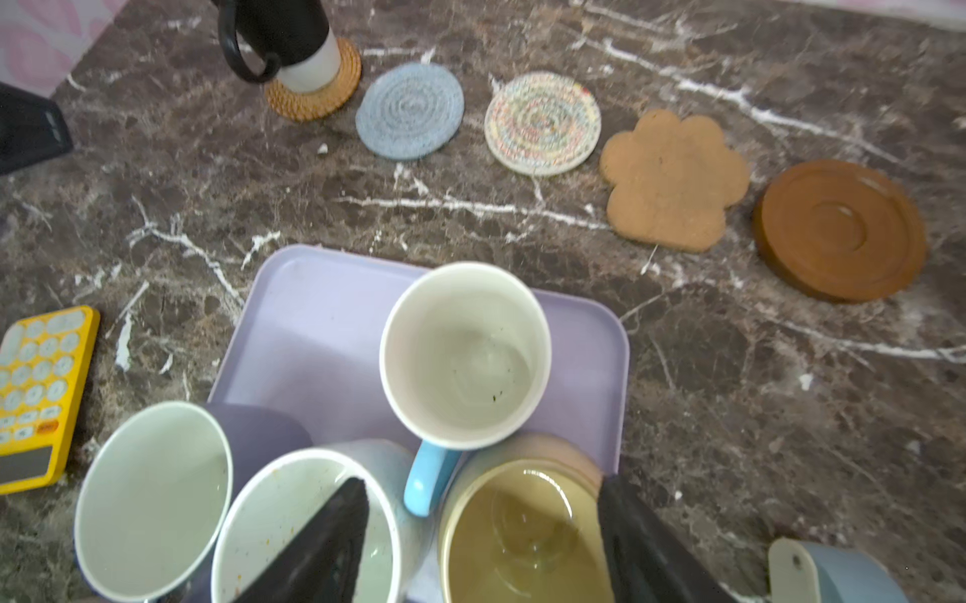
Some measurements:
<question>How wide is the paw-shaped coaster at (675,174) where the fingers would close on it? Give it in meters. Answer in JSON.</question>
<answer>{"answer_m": 0.115}</answer>
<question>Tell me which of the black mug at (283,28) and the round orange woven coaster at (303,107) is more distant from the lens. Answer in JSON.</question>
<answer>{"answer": "round orange woven coaster"}</answer>
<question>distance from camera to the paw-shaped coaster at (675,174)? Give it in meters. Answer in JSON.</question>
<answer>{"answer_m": 0.283}</answer>
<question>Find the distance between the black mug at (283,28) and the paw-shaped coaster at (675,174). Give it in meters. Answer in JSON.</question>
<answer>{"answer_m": 0.352}</answer>
